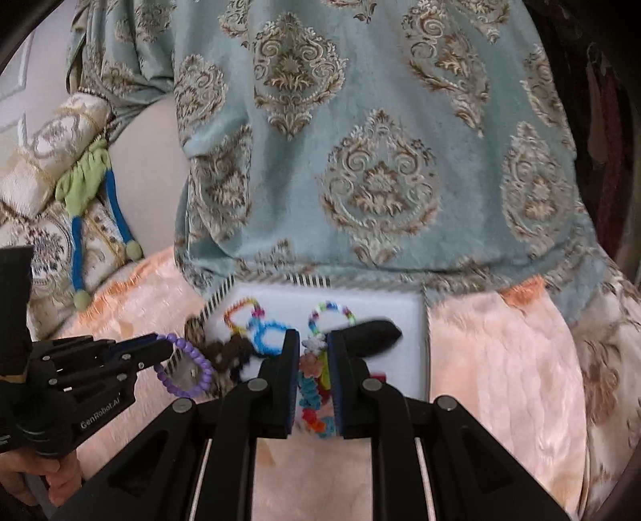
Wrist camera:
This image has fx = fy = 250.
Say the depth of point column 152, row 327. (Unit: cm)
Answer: 39.8 centimetres
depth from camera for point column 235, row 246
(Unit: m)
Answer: 0.493 metres
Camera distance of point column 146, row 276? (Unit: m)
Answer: 0.536 metres
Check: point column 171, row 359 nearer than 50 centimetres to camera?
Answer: yes
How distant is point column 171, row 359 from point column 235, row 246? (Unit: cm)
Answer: 27.1 centimetres
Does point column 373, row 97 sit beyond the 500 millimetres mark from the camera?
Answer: no
